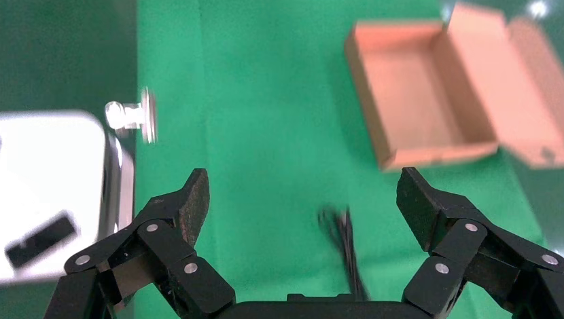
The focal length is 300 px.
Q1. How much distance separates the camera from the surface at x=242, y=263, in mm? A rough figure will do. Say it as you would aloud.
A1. three hundred sixty-two millimetres

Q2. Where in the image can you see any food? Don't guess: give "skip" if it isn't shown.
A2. skip

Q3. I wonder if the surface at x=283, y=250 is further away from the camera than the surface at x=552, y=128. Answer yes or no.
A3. no

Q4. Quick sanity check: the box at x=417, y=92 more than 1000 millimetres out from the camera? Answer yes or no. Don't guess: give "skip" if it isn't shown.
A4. no

